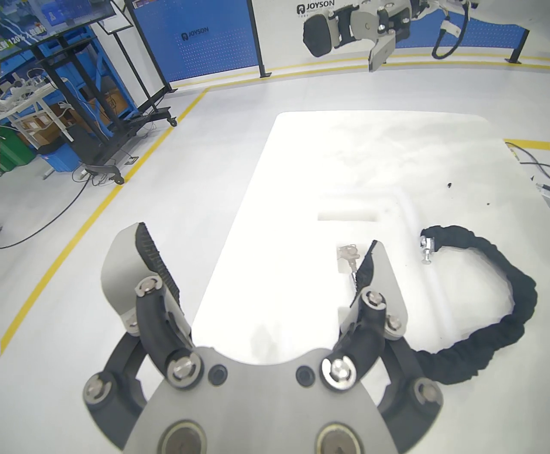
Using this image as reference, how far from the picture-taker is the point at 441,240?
0.977ft

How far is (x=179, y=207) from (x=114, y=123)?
161.5cm

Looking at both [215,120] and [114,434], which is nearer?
[114,434]

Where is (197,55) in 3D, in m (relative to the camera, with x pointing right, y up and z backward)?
(-0.912, 2.419, -2.703)

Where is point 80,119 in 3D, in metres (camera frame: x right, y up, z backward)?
(-1.817, 1.111, -1.910)

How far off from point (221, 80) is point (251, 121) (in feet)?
5.110

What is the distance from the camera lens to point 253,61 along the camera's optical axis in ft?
8.709

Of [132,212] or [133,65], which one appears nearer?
[132,212]

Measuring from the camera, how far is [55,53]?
130.6 centimetres

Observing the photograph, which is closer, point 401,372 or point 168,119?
point 401,372

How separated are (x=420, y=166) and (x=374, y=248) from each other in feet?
1.519

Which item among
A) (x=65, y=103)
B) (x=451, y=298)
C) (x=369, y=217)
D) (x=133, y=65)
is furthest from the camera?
(x=133, y=65)

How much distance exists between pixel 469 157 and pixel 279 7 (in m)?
2.904

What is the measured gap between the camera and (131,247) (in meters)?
0.092

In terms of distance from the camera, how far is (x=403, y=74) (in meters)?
2.045

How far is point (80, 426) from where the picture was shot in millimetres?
709

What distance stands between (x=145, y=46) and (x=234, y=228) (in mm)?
3817

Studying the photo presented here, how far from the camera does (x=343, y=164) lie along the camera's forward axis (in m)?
0.474

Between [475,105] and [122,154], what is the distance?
10.873 ft

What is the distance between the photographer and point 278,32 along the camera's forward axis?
234.6 centimetres

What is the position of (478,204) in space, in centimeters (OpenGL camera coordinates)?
(40.1, 4.9, -35.8)

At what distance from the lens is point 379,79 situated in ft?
6.775

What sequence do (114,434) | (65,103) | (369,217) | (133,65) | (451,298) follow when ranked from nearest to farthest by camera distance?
(114,434), (451,298), (369,217), (65,103), (133,65)
